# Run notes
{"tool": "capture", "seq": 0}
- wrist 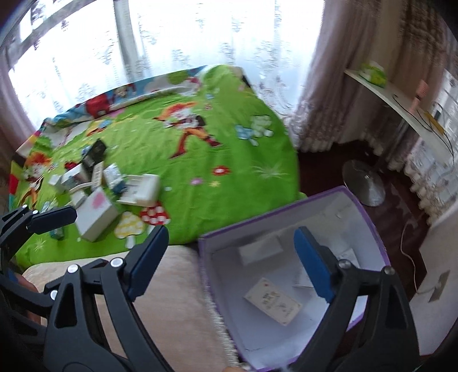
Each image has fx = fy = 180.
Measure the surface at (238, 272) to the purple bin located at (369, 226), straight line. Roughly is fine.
27 centimeters

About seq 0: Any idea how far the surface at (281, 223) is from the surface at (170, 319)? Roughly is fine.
26 centimeters

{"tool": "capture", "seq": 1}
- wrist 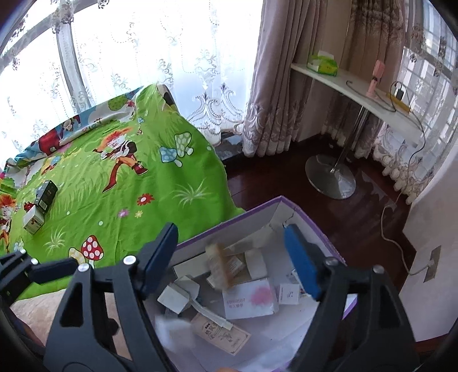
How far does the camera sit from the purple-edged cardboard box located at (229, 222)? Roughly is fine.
28 centimeters

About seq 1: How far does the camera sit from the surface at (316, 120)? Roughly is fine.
121 centimeters

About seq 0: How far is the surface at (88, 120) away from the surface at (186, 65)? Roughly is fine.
47 centimeters

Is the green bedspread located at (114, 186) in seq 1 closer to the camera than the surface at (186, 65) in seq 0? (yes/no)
yes

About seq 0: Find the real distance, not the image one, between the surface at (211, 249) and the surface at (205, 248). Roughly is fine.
6 centimeters

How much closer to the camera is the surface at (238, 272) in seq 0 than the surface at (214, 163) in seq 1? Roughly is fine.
5 centimeters

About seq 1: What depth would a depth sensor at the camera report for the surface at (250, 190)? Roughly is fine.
107 centimeters

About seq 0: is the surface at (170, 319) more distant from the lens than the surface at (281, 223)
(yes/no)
no

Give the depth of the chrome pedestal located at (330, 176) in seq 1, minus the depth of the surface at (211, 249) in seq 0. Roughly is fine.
84 centimeters

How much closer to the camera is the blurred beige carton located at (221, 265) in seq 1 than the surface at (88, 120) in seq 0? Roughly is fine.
24 centimeters

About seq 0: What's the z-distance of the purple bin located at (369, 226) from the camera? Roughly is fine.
26 centimeters

